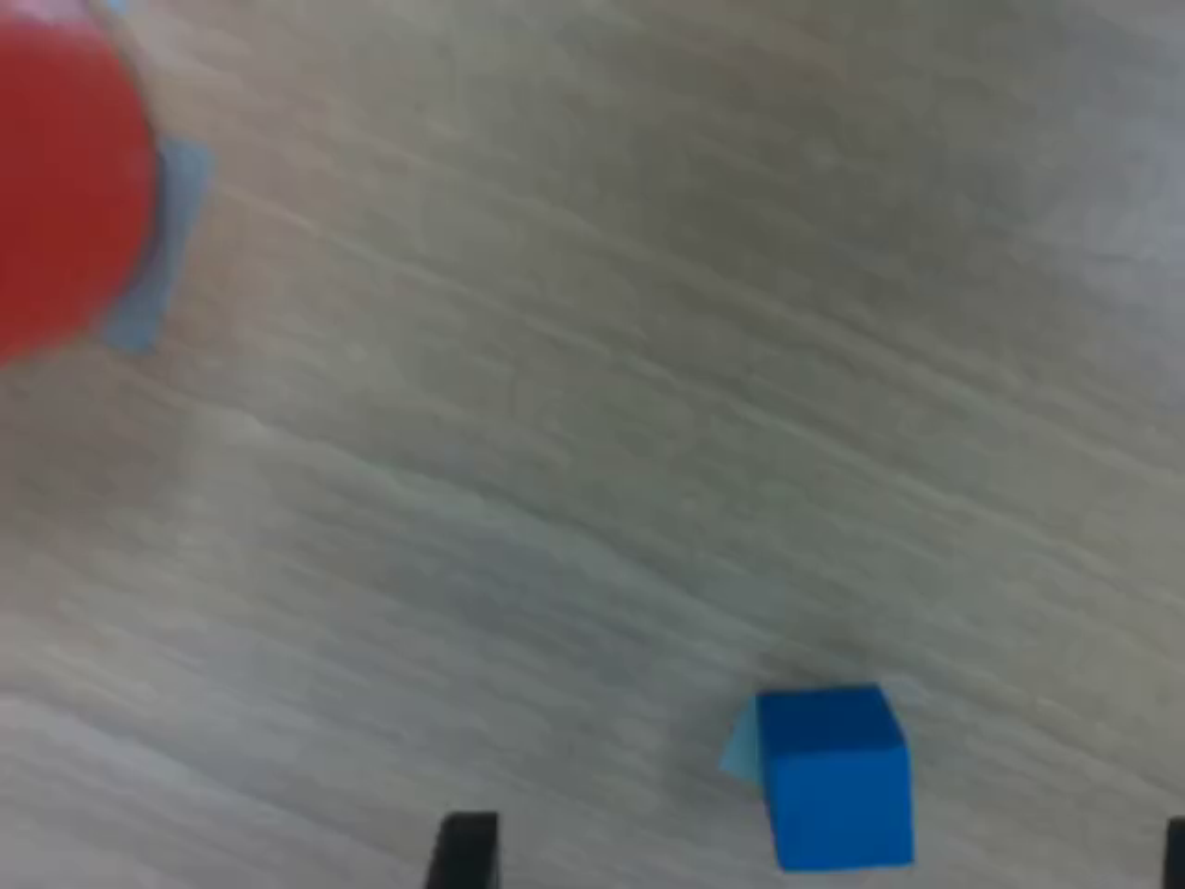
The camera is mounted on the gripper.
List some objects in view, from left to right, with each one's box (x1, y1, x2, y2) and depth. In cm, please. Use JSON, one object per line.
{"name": "red round object", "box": [0, 0, 157, 361], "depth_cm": 18.0}
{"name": "blue tape piece", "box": [102, 137, 213, 352], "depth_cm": 22.5}
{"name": "blue tape piece", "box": [718, 696, 763, 787], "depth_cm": 24.1}
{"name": "blue cube", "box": [757, 685, 913, 872], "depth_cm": 21.4}

